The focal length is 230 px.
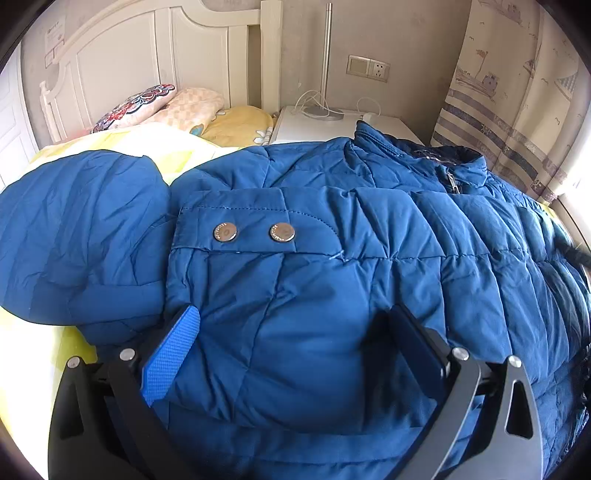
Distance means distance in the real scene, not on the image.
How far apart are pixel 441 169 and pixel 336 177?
0.423 feet

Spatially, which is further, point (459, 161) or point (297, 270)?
point (459, 161)

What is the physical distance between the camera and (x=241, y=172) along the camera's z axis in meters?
0.185

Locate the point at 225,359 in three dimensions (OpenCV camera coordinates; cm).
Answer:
(-3.2, 5.3, 9.2)

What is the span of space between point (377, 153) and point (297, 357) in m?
0.210

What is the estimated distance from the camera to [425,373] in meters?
0.066

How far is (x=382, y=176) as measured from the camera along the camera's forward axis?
18.8cm

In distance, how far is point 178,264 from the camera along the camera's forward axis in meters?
0.112

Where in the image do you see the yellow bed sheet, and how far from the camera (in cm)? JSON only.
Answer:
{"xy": [122, 142], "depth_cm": 18.3}

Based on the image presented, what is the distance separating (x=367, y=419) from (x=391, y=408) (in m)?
0.012

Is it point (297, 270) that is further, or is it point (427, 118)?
point (427, 118)

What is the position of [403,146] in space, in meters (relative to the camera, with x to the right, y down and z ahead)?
(0.135, -0.120, 0.236)

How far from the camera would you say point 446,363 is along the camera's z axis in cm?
5.7

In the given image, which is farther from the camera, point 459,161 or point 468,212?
point 459,161

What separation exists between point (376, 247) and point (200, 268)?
9.7 centimetres

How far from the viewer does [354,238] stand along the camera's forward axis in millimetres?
123

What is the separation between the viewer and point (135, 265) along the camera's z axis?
11.4 cm

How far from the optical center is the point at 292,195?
5.53 inches
